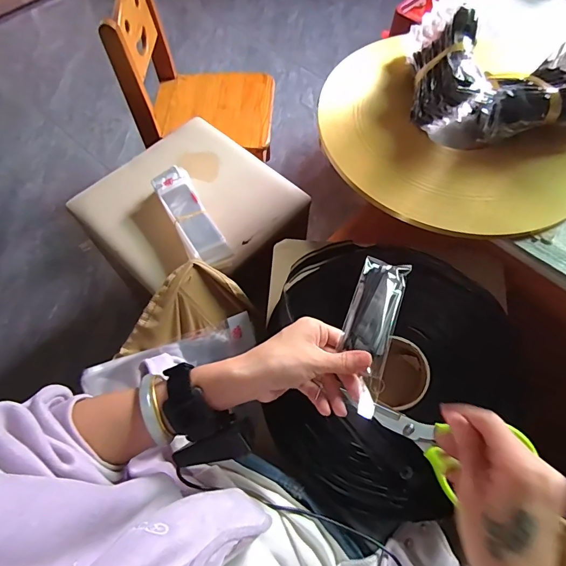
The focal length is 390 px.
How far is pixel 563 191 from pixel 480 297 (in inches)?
7.03

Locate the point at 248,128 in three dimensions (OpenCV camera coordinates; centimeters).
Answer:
(-8.3, -37.4, 93.6)

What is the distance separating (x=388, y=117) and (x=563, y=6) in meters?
0.443

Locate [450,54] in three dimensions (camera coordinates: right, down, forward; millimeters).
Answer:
(210, -287, 488)

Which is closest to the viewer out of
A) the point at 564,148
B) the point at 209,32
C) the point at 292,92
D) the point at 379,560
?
the point at 379,560

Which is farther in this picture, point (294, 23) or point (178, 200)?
point (294, 23)

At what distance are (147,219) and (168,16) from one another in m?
1.471

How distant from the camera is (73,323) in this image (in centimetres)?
100.6

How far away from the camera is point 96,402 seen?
1.067 ft

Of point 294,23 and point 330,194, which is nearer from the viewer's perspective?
point 330,194

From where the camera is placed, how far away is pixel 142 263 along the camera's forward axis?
695 millimetres

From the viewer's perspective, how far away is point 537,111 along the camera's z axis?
479 millimetres

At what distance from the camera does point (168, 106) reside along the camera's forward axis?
96.9cm

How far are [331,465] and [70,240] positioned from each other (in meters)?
1.001

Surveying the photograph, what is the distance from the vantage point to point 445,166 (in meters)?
0.497

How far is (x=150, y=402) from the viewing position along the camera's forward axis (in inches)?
12.73

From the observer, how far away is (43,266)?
41.28 inches

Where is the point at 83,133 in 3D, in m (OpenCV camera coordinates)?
(-0.680, -0.511, 1.325)

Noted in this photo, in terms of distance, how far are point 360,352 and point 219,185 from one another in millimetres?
503

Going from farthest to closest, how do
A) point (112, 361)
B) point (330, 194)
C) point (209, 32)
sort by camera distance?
point (209, 32), point (330, 194), point (112, 361)

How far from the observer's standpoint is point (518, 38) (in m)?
0.640

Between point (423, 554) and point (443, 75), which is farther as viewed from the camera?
point (443, 75)

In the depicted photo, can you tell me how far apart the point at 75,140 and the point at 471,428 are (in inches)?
57.29
